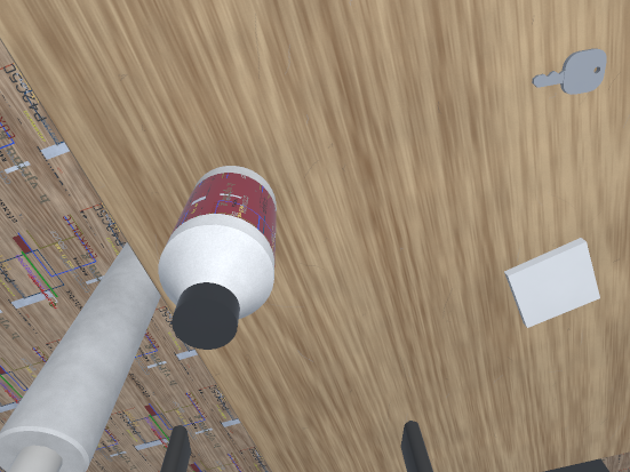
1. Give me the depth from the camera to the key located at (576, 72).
approx. 286 millimetres
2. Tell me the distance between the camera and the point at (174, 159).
approx. 297 millimetres
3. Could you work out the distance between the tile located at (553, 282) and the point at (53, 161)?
approx. 1267 millimetres
